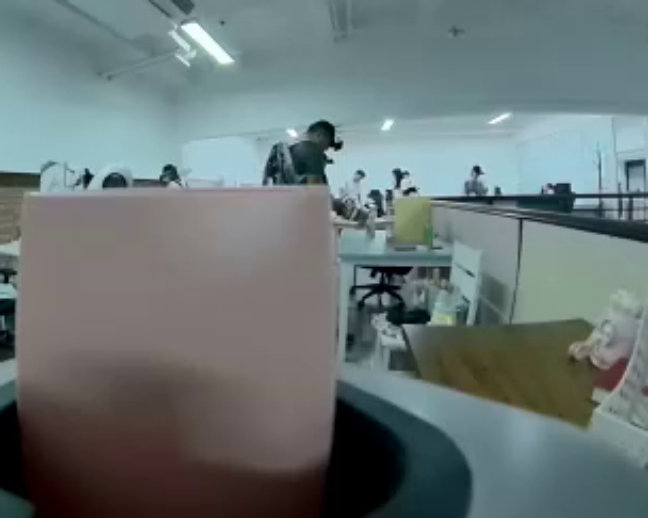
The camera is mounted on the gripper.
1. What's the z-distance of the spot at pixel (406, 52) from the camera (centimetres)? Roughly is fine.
420 cm.
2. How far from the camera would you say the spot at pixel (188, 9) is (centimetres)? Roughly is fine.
207 cm.
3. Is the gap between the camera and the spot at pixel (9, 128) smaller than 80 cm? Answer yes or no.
No.
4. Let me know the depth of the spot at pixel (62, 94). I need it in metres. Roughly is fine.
2.31 m.
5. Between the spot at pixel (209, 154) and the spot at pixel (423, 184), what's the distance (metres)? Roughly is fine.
3.93 m.
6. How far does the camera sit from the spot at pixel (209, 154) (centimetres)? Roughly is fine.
554 cm.
